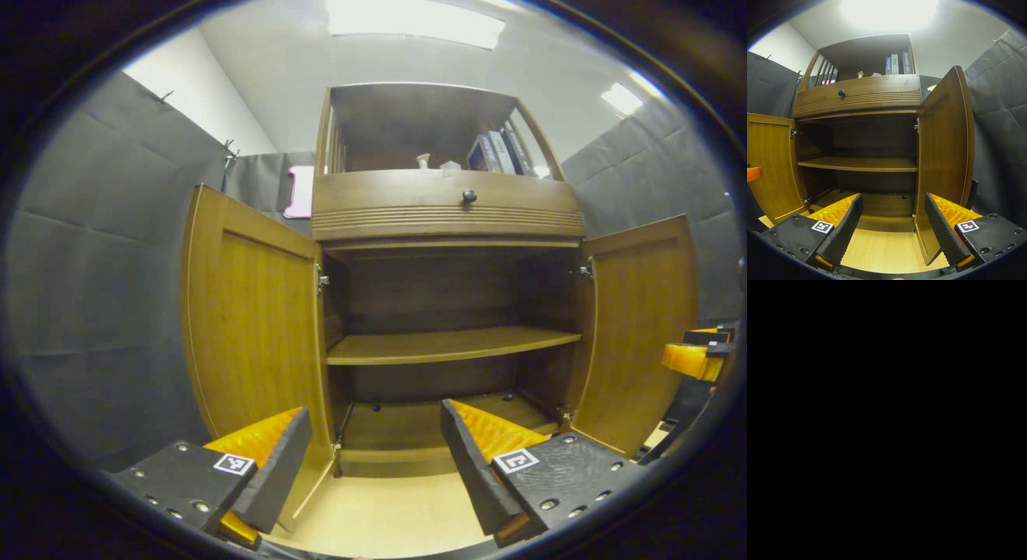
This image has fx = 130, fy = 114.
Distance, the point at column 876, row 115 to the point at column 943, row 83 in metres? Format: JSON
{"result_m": 0.348}
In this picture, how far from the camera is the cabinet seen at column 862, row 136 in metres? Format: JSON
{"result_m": 0.878}
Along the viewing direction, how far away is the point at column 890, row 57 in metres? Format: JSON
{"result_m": 0.588}
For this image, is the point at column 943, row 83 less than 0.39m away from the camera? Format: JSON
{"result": true}
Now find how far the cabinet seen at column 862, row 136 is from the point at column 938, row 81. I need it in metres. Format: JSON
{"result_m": 1.219}
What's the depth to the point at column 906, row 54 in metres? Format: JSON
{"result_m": 0.559}
